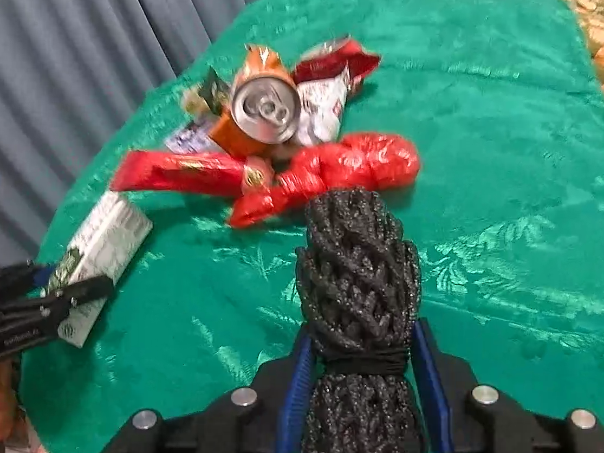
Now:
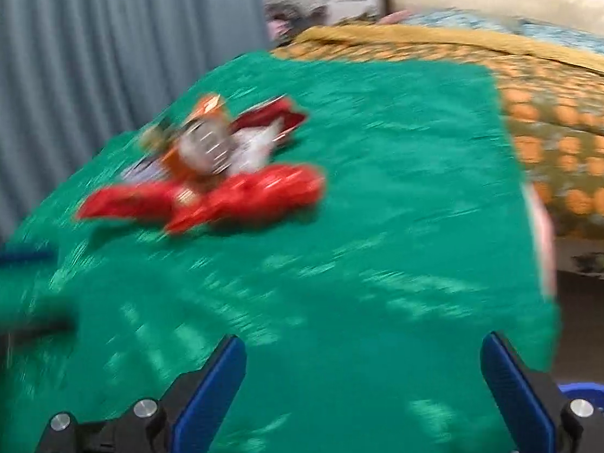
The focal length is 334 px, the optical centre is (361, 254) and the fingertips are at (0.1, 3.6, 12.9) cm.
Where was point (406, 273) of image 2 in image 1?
[523, 284]
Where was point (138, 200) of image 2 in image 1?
[189, 173]
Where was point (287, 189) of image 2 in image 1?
[374, 171]
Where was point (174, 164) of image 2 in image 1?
[230, 133]
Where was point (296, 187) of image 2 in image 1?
[385, 168]
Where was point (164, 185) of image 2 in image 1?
[219, 157]
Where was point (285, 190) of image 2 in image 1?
[372, 172]
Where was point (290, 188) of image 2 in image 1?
[378, 169]
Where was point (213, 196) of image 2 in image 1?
[284, 179]
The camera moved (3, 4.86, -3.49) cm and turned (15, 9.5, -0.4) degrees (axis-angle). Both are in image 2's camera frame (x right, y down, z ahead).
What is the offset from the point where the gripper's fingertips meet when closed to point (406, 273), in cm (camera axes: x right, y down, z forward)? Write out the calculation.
Match in image 1: (523, 284)
Lens distortion: noticeable, but triangulation still works here
Corrected for the turn = (523, 284) rotated by (-15, -9.5, 0.4) degrees = (466, 373)
Parallax in y = 373 - 273 = 100 px
Pixels from centre = 373 - 254 = 119 px
Depth = (focal length * move down - pixels from centre * move ahead) / parallax = (334 * 4.86 - 119 * (-3.49)) / 100 = (1623.24 - (-415.31)) / 100 = 2038.55 / 100 = 20.4 cm
Right of the camera = (x - centre x) * depth / focal length = (406 - 361) * 20.4 / 334 = 2.7 cm
Down from the camera = (y - centre y) * depth / focal length = (273 - 254) * 20.4 / 334 = 1.2 cm
Offset = (right, down, depth) - fingertips = (2.7, 1.2, 20.4) - (0.1, 3.6, 12.9) = (2.6, -2.4, 7.5) cm
Between the fingers? no
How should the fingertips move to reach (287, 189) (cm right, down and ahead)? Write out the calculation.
Match in image 1: (374, 171)
Lens distortion: small
Corrected for the turn = (374, 171) rotated by (-15, -9.5, 0.4) degrees = (319, 260)
Parallax in y = 260 - 189 = 71 px
Pixels from centre = 260 - 254 = 6 px
Depth = (focal length * move down - pixels from centre * move ahead) / parallax = (334 * 4.86 - 6 * (-3.49)) / 71 = (1623.24 - (-20.94)) / 71 = 1644.18 / 71 = 23.2 cm
Right of the camera: about -5.3 cm
Down from the camera: about -4.6 cm
Offset = (right, down, depth) - fingertips = (-5.3, -4.6, 23.2) - (0.1, 3.6, 12.9) = (-5.4, -8.2, 10.3) cm
Between the fingers? no
